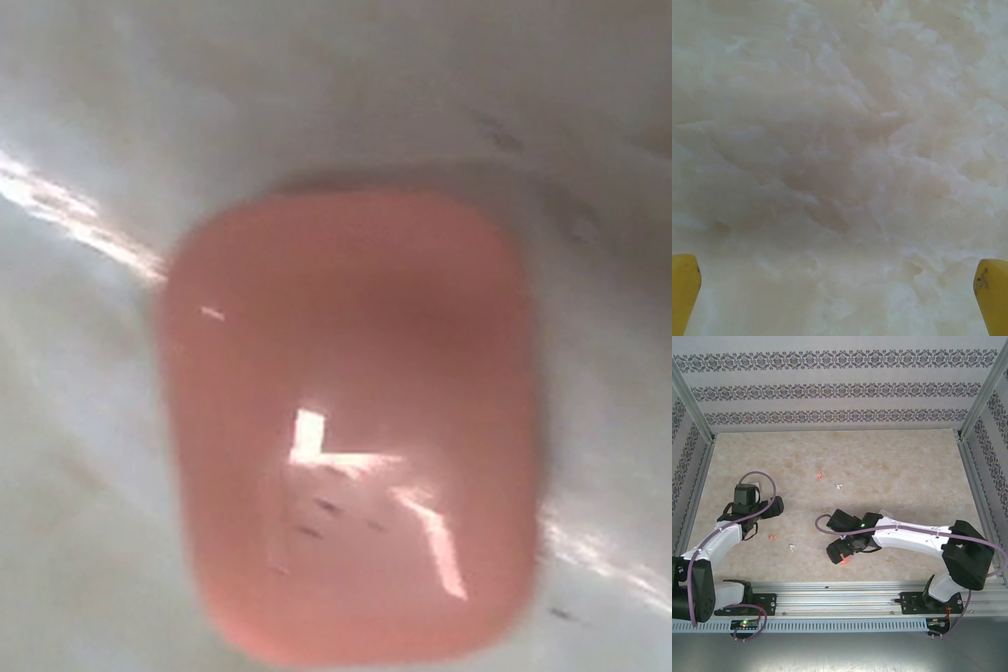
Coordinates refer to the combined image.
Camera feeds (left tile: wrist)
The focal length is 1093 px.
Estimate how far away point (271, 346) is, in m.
0.14
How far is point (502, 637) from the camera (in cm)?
14.8
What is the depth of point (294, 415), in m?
0.14
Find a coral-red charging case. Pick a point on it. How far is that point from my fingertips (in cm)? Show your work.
Where the fingertips would meet: pixel (474, 621), depth ≈ 9.3 cm
Coral-red charging case: pixel (353, 421), depth ≈ 13.5 cm
Ahead = object depth - fingertip depth = 13.5 - 9.3 = 4.2 cm
Right of the fingertips ≈ -1.5 cm
Down from the fingertips ≈ -0.9 cm
Distance = √(ahead² + right² + down²) = √(4.2² + (-1.5)² + (-0.9)²) = 4.5 cm
